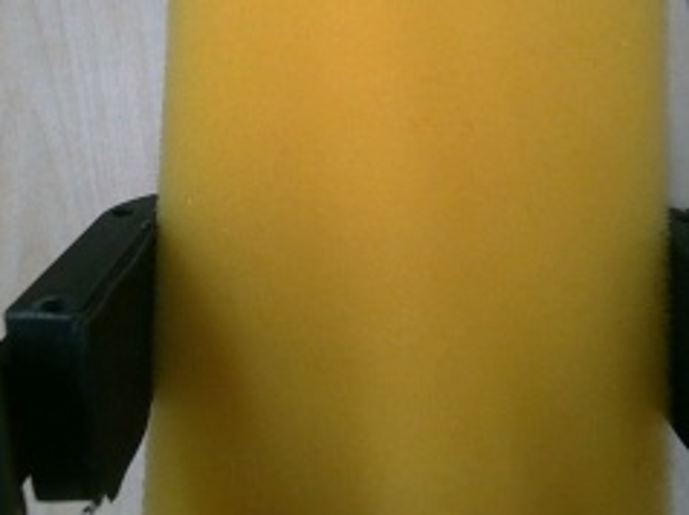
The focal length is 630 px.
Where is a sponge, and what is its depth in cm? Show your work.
Pixel: (412, 331)
Endpoints: (160, 201), (664, 201)
Size in the image = 664 - 160 = 504 px
Actual size: about 6.2 cm
Depth = focal length * actual size / size in the image = 630 * 6.2 / 504 = 7.8 cm
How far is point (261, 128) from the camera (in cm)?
7.6
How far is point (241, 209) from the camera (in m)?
0.075
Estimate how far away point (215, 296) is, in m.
0.075
